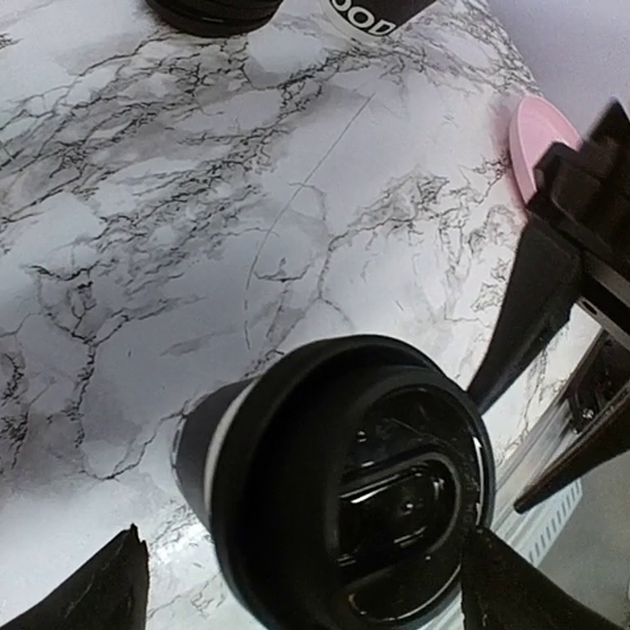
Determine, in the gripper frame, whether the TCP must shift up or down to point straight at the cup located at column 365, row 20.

up

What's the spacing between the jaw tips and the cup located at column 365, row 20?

roughly 0.333 meters

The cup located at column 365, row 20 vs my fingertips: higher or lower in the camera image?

higher

